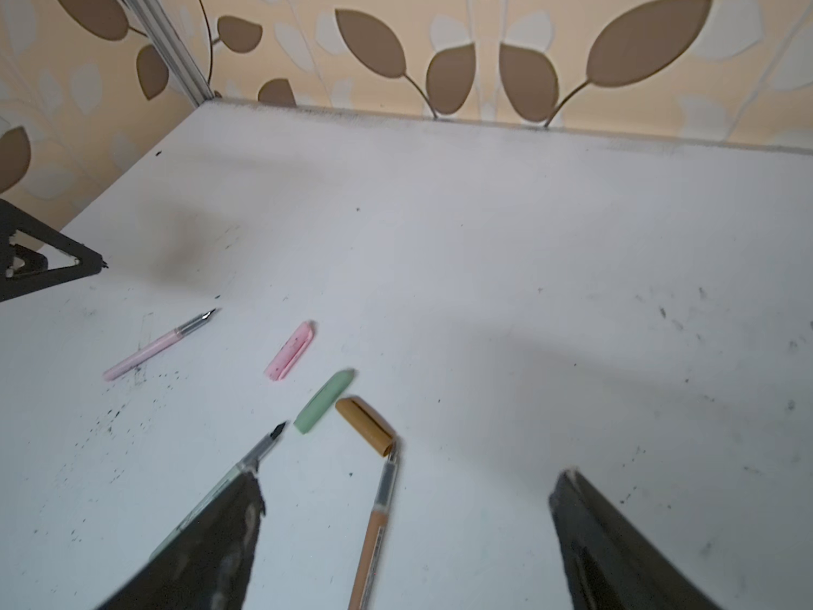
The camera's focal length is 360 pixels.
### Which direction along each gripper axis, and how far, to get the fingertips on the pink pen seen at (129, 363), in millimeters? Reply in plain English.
In the end effector's own frame, reaching the pink pen seen at (129, 363) takes a move of 288 millimeters left, 152 millimeters down and 246 millimeters forward.

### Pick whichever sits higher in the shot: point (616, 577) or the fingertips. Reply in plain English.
The fingertips are higher in the shot.

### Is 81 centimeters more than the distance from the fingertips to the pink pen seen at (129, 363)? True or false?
True.

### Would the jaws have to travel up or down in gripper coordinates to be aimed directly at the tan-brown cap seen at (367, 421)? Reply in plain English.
In the gripper frame, the vertical direction toward the tan-brown cap seen at (367, 421) is down.

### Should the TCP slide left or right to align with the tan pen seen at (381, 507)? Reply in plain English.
From the hand's current position, the tan pen seen at (381, 507) is to the left.

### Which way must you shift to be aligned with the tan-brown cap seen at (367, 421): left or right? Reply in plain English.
From the hand's current position, the tan-brown cap seen at (367, 421) is to the left.

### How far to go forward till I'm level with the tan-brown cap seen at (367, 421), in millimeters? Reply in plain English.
Along the gripper's pointing direction, the tan-brown cap seen at (367, 421) lies ahead of the fingertips by 152 millimeters.

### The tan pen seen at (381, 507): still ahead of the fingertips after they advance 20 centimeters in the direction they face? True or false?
False.

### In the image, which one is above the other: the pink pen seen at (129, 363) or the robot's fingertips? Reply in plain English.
In the image, the pink pen seen at (129, 363) is above the robot's fingertips.

